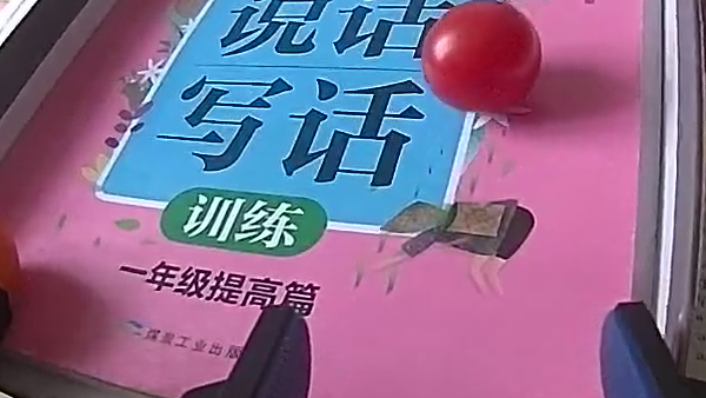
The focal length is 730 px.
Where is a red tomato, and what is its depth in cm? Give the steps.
Position in the image: (484, 47)
Edge pixels: (421, 55), (540, 55)
Apparent span = 540 - 421 = 119 px
Physical span ≈ 3.1 cm
Distance from the camera = focal length × physical span / apparent span = 730 × 3.1 / 119 = 19.0 cm
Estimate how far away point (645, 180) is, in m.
0.183
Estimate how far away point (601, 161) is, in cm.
18.9
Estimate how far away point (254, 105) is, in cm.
22.3
